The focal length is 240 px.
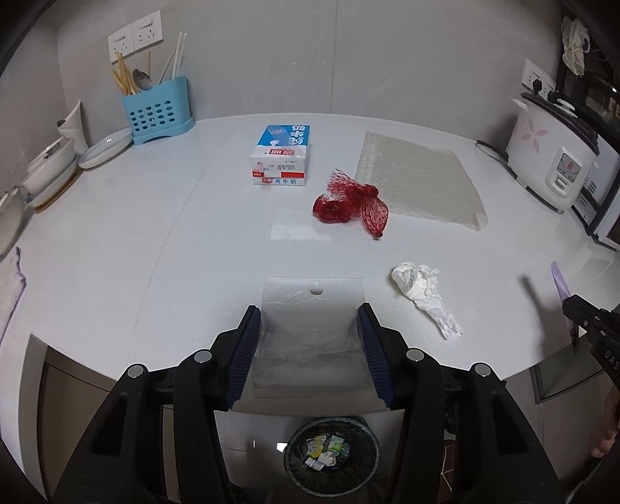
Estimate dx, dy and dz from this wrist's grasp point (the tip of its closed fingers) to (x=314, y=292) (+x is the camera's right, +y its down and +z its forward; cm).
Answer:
(0.4, -1.3, 0.7)

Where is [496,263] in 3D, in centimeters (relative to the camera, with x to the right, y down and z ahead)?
(21.6, 1.0, 20.9)

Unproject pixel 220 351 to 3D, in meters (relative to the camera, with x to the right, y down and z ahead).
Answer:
(-0.032, 0.035, 0.078)

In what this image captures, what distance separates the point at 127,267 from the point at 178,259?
0.211ft

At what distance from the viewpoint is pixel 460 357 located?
14.8 centimetres

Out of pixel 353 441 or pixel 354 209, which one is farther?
pixel 353 441

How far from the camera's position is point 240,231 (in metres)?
0.23

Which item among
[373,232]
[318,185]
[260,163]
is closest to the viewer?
[373,232]

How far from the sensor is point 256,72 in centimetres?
39.1

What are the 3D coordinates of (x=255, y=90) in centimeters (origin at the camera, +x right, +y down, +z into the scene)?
(-11.3, -36.1, 42.5)

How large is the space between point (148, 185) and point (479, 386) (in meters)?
0.41

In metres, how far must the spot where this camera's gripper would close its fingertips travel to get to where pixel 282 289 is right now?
0.02

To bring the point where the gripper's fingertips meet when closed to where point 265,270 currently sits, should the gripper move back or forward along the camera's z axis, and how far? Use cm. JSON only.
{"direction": "forward", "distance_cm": 7.0}

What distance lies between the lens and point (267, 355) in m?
0.12

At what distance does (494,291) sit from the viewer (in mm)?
186

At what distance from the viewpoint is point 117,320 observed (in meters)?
0.16

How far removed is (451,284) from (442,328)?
0.05m

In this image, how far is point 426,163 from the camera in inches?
13.29

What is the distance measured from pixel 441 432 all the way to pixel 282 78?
1.850ft

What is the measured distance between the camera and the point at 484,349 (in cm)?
15.0

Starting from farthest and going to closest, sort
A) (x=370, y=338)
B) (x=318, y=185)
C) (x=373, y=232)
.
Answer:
1. (x=318, y=185)
2. (x=373, y=232)
3. (x=370, y=338)

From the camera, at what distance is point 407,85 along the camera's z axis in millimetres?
400

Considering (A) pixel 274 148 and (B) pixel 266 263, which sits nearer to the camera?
(B) pixel 266 263

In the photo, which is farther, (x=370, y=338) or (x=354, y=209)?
(x=354, y=209)

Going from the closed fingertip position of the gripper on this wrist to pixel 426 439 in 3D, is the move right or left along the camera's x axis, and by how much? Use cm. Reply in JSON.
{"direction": "right", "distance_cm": 2.8}

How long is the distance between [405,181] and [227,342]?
299 mm

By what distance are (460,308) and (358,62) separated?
491 mm
